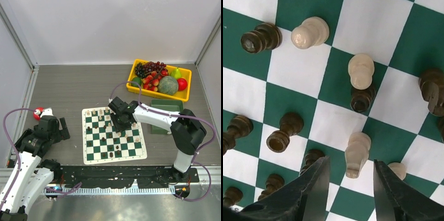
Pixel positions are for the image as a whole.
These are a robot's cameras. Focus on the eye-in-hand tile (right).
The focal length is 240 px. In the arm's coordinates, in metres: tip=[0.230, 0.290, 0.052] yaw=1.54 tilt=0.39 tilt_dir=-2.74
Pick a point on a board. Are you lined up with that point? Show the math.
Board: at (428, 38)
Where the gripper would land: (350, 164)
Error right in the image: about 0.039 m
Error up in the image: about 0.070 m
Image right, in the arm's axes = (cos(yaw), sin(yaw)) = (cos(1.54), sin(1.54)) = (0.031, 1.000)
Image up, in the arm's axes = (-sin(yaw), cos(yaw)) = (-1.000, 0.031)
Move = error right * image right + error up * image up = 0.039 * (0.031, 1.000) + 0.070 * (-1.000, 0.031) = (-0.069, 0.041) m
New position = tip + move = (0.230, 0.290) + (-0.069, 0.041) = (0.161, 0.331) m
Length of the move = sqrt((-0.069)^2 + 0.041^2) = 0.080 m
Lined up (within 0.02 m)? 0.080 >= 0.02, so no
